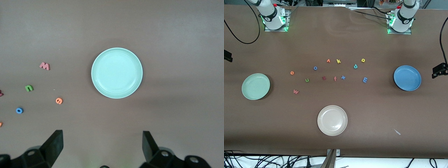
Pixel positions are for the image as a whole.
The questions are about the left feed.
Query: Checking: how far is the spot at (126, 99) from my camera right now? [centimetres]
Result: 57.4 cm
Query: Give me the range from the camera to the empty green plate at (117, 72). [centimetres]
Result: 54.3 cm
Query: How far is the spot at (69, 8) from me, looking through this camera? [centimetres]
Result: 48.6 cm
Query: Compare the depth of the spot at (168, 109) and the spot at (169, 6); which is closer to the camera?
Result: the spot at (169, 6)
